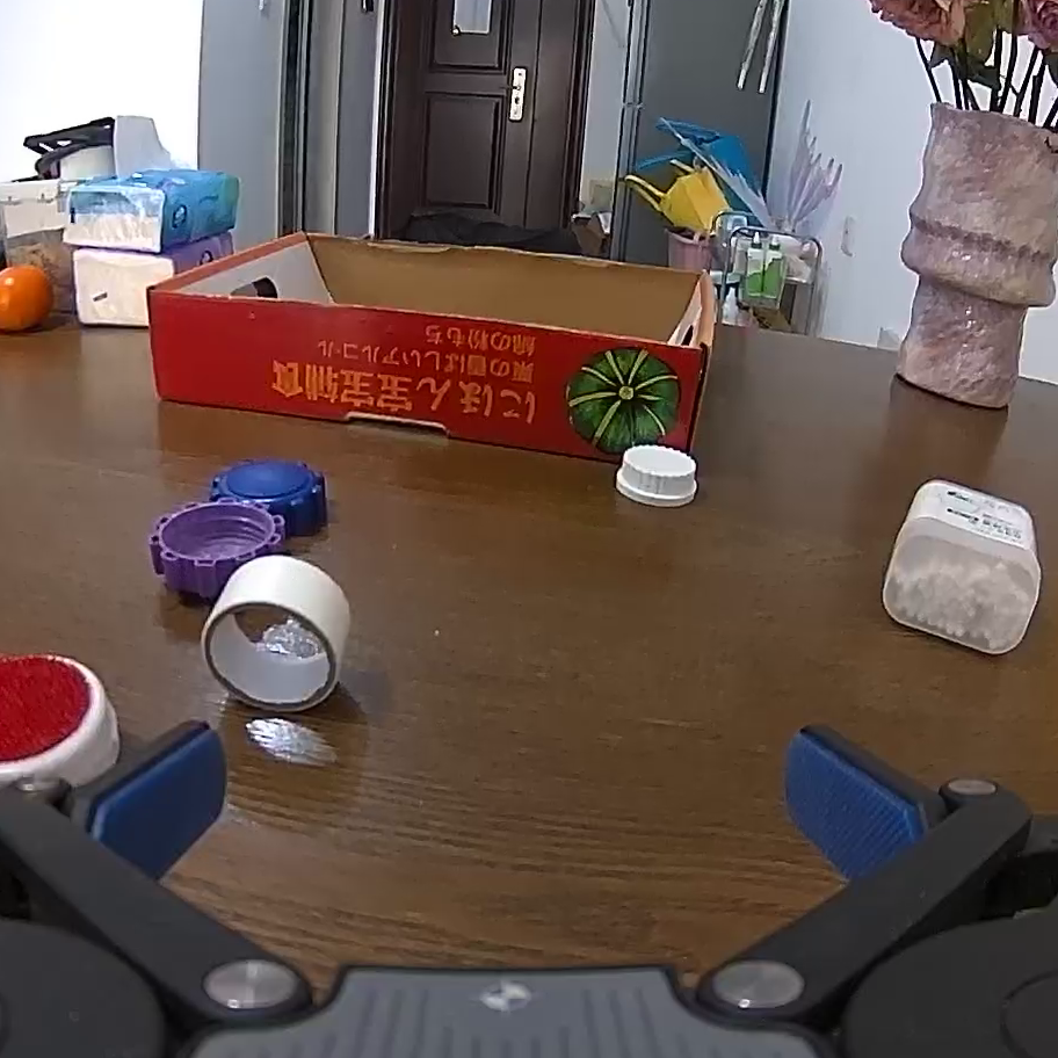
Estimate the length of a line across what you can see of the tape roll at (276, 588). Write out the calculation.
Actual span ≈ 5.0 cm
Edges: (257, 706), (294, 558)
Apparent span = √((294 - 257)² + (706 - 558)²) = 153 px
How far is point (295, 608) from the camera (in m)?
0.252
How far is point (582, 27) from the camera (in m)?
4.203
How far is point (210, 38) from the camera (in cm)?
254.7
